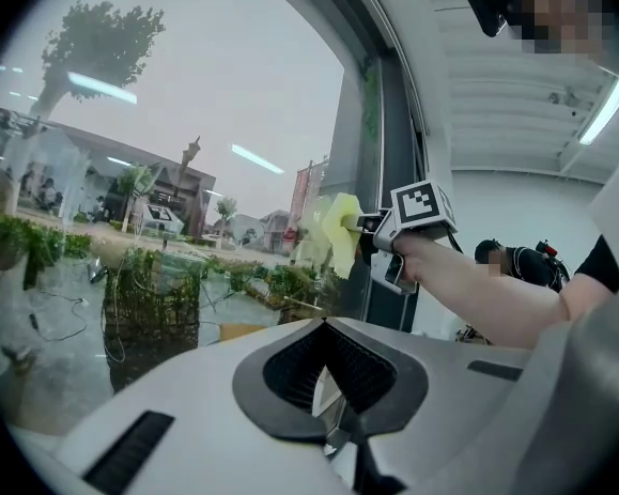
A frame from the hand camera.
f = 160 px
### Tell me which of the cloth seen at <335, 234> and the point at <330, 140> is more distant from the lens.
the point at <330, 140>

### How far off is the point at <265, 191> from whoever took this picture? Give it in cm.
41.8 centimeters

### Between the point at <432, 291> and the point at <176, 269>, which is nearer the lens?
the point at <432, 291>

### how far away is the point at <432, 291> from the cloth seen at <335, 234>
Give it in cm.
19.4 centimeters

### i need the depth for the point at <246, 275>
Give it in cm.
38.1 centimeters

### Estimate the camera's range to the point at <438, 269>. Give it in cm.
18.0 centimeters

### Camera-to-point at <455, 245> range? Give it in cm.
18.4 centimeters

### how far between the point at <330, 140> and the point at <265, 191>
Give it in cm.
36.0 centimeters

